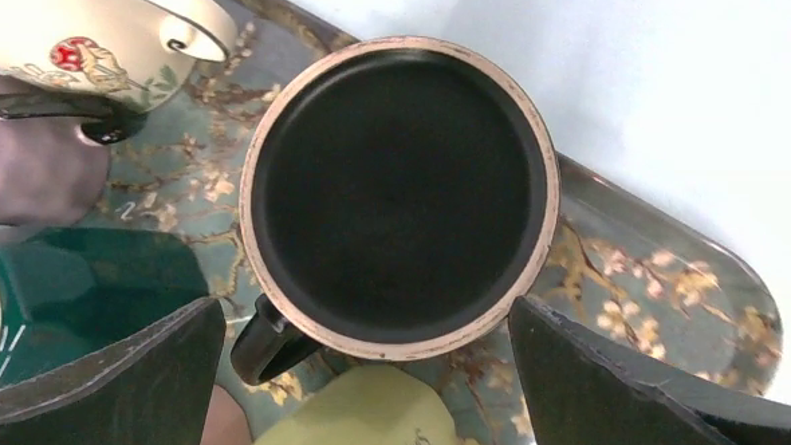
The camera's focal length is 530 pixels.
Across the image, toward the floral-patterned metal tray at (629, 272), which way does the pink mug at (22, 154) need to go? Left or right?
right
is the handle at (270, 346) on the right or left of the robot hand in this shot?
left
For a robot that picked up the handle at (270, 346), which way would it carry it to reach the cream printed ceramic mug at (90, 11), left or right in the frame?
left
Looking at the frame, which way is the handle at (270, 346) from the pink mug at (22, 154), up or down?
down
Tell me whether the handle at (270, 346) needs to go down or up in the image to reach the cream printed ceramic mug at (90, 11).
up
